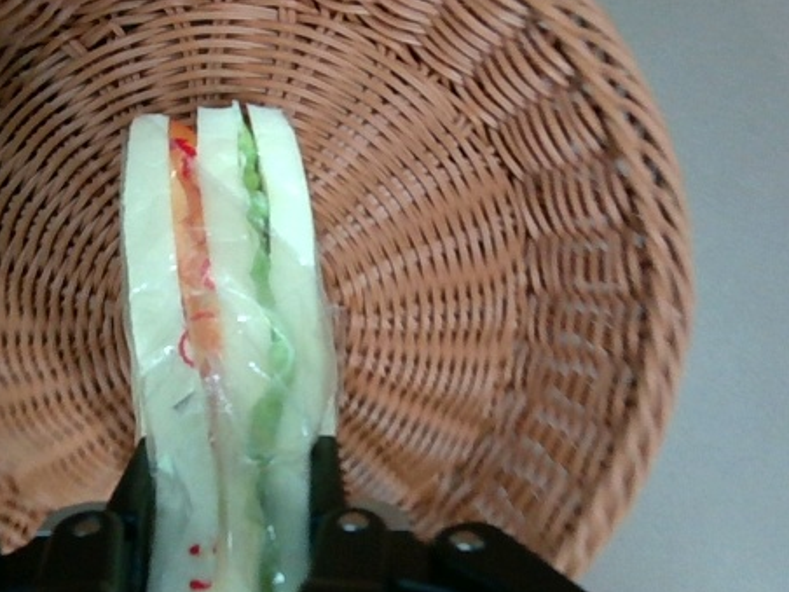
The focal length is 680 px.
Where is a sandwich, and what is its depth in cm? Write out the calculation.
Location: (226, 343)
Edge pixels: (131, 384), (335, 377)
Apparent size = sqrt((335 - 131)^2 + (384 - 377)^2) = 204 px
Physical size ≈ 4.6 cm
Depth = focal length * physical size / apparent size = 680 * 4.6 / 204 = 15.3 cm
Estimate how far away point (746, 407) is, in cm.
27.7
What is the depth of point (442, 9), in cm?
20.5
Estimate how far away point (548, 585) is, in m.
0.099
